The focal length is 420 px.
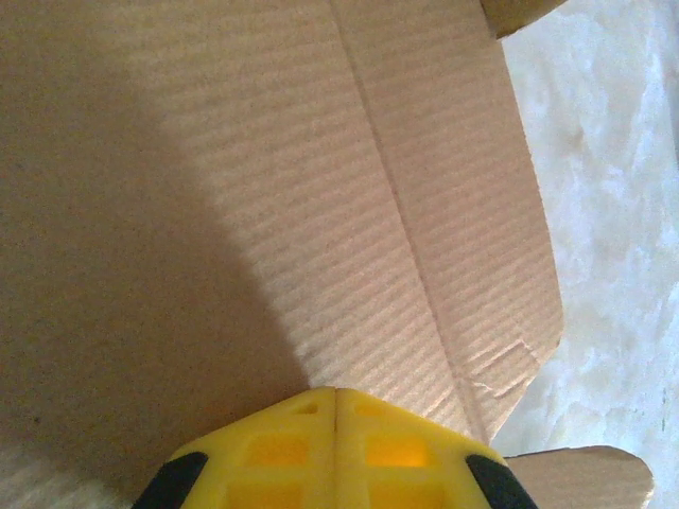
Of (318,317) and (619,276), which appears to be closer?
(318,317)

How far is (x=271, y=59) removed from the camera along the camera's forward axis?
0.298 feet

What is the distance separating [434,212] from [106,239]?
0.271 ft

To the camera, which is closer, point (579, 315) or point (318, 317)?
point (318, 317)

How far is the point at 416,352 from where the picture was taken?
11.5cm

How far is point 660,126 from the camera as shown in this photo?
203 mm

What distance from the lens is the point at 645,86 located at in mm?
194

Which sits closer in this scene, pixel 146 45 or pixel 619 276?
pixel 146 45

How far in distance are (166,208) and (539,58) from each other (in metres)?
0.139

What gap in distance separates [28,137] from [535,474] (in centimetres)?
15.5

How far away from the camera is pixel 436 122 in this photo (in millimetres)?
118

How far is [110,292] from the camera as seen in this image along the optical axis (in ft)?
0.243

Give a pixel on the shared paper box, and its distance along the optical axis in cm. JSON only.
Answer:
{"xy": [319, 191], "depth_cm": 9.8}

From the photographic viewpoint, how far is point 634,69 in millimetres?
187

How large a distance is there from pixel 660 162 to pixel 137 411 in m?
0.247

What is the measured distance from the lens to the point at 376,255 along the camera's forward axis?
0.351 ft

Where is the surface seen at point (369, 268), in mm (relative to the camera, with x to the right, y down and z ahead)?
(9, 3, 106)

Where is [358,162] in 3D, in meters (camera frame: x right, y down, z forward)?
(0.006, -0.024, 0.104)
